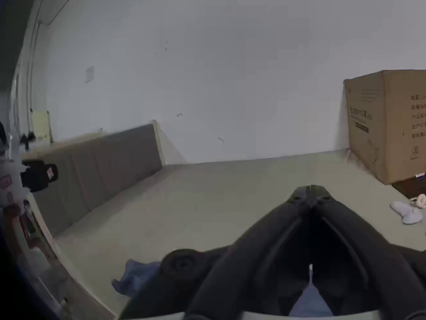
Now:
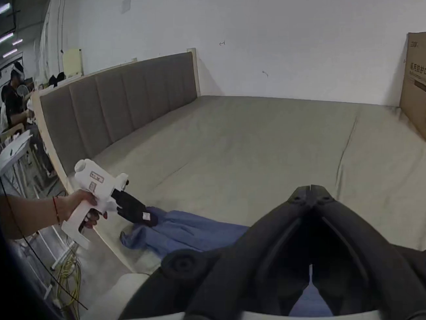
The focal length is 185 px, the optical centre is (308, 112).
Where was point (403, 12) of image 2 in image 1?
[336, 61]
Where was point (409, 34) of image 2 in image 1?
[344, 81]
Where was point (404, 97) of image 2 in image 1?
[352, 139]
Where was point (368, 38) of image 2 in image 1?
[308, 92]
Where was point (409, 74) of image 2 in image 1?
[351, 117]
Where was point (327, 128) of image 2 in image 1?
[282, 183]
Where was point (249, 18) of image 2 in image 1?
[200, 89]
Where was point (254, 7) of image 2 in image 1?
[204, 78]
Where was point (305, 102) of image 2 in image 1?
[261, 160]
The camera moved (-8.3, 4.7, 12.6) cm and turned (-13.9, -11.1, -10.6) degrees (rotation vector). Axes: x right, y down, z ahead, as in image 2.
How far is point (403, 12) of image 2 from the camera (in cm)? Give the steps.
Match in image 1: (336, 61)
Lens distortion: too large to triangulate
Depth ≈ 96.9 cm
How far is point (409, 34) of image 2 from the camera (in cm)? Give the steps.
Match in image 1: (344, 81)
Lens distortion: too large to triangulate
Depth ≈ 100.4 cm
